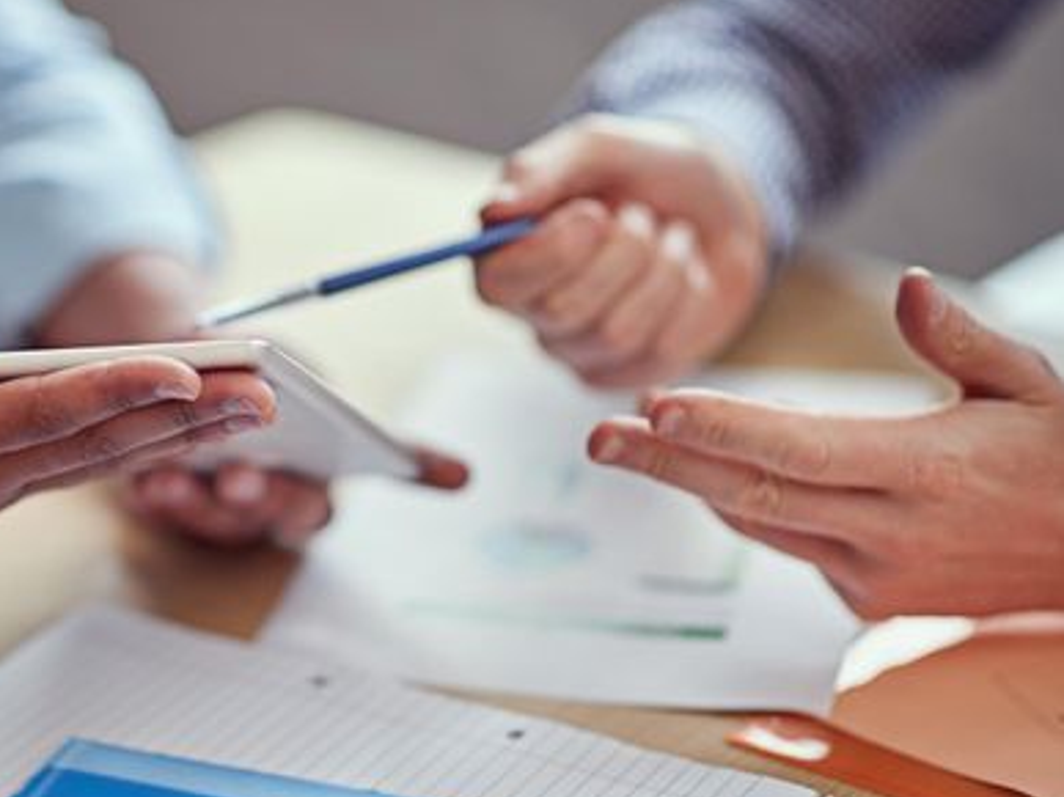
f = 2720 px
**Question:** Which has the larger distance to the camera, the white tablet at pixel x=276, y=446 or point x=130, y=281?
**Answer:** Point x=130, y=281.

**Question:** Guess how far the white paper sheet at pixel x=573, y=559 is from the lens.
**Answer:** About 105.2 cm.

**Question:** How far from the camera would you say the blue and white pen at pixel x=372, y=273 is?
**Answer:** About 105.5 cm.

